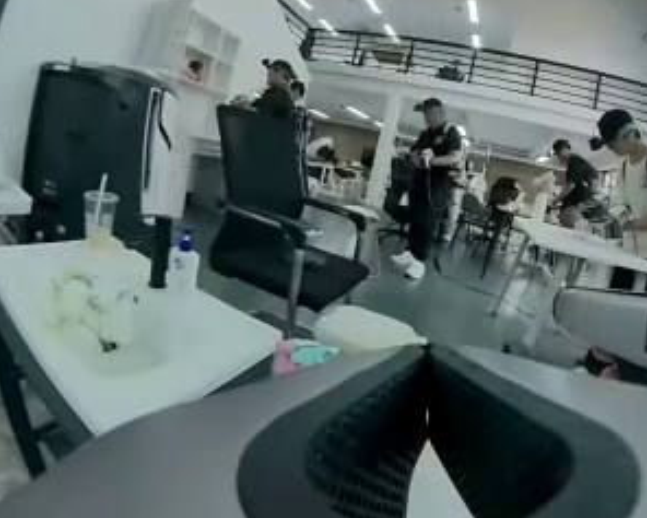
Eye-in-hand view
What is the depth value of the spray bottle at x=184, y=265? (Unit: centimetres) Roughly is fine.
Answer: around 78 cm
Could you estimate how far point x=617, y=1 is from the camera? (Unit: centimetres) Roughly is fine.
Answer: around 314 cm
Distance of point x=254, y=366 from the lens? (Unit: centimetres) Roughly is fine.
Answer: around 68 cm
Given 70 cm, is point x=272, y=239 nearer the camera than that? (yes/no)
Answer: no
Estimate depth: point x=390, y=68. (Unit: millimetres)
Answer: around 5771 mm
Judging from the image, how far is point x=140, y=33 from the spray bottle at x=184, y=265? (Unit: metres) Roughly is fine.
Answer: around 2.75 m
